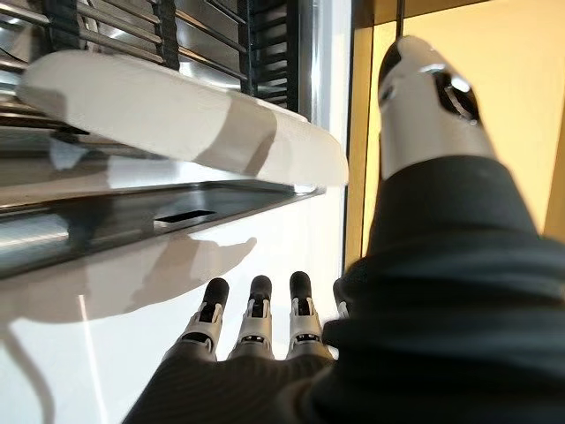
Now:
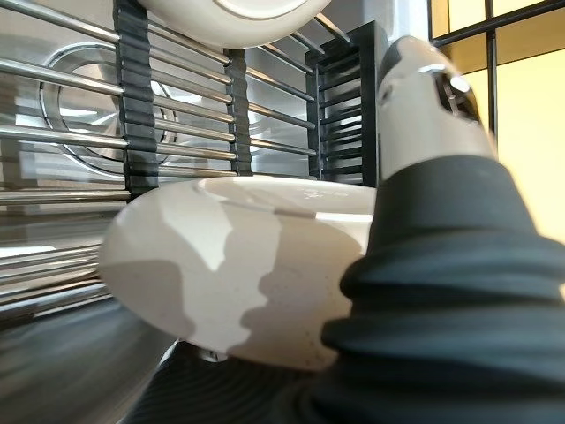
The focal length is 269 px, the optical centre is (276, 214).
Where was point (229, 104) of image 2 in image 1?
[154, 5]
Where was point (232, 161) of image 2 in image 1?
[161, 65]
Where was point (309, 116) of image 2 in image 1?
[240, 39]
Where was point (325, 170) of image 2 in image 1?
[254, 93]
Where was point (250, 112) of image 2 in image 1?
[177, 18]
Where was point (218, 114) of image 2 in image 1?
[143, 12]
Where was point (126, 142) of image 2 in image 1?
[48, 20]
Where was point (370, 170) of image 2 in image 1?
[292, 96]
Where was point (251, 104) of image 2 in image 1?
[178, 11]
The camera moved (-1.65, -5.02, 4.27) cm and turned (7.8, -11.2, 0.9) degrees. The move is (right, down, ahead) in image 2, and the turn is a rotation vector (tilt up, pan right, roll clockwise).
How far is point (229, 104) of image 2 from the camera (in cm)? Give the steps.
In image 1: (154, 5)
Lens distortion: small
With the camera's turn undone = (154, 5) rotated by (-7.8, 11.2, -0.9) degrees = (218, 70)
Shift in y = 70 - 104 = -34 px
Pixels from centre = 70 - 214 = -144 px
Depth = (focal length * move down - pixels from centre * move ahead) / shift = (269 * (-5.02) - (-144) * 4.27) / (-34) = (-1350.38 - (-614.88)) / (-34) = -735.5 / (-34) = 21.6 cm
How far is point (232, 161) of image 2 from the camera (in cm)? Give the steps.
In image 1: (161, 65)
Lens distortion: small
With the camera's turn undone = (161, 65) rotated by (-7.8, 11.2, -0.9) degrees = (222, 118)
Shift in y = 118 - 161 = -43 px
Pixels from centre = 118 - 214 = -96 px
Depth = (focal length * move down - pixels from centre * move ahead) / shift = (269 * (-5.02) - (-96) * 4.27) / (-43) = (-1350.38 - (-409.92)) / (-43) = -940.46 / (-43) = 21.9 cm
